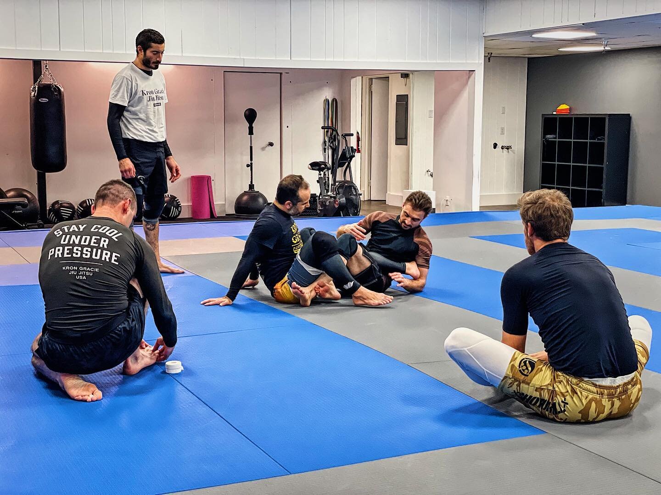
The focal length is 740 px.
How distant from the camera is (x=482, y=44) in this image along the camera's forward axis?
10484 mm

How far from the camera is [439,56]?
10.3 meters

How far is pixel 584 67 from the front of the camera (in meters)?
13.0

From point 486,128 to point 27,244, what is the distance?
898 centimetres

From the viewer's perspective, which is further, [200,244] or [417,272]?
[200,244]

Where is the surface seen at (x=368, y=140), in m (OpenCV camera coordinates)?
(0.71, -1.98, 13.75)

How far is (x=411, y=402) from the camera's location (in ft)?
10.6

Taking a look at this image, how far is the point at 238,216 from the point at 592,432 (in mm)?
9032

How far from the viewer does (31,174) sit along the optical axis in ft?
35.3

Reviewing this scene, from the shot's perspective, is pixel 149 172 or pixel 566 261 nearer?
pixel 566 261

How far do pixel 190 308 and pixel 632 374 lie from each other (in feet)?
9.29

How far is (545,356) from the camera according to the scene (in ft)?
10.1

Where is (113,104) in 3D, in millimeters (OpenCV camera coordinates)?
(-1624, -1065, 5547)

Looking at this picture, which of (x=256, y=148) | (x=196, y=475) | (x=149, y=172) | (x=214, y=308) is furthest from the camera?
(x=256, y=148)

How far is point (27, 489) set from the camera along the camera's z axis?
2402 mm

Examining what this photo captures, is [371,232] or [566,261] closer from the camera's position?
[566,261]

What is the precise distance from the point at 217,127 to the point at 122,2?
3542mm

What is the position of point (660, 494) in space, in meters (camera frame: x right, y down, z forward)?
(1.05, 0.79, 2.37)

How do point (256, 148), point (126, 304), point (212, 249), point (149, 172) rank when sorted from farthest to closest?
point (256, 148)
point (212, 249)
point (149, 172)
point (126, 304)

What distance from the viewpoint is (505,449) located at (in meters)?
2.74

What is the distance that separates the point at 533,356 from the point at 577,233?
210 inches

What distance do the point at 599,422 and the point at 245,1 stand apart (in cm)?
743

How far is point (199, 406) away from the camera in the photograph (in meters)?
3.15
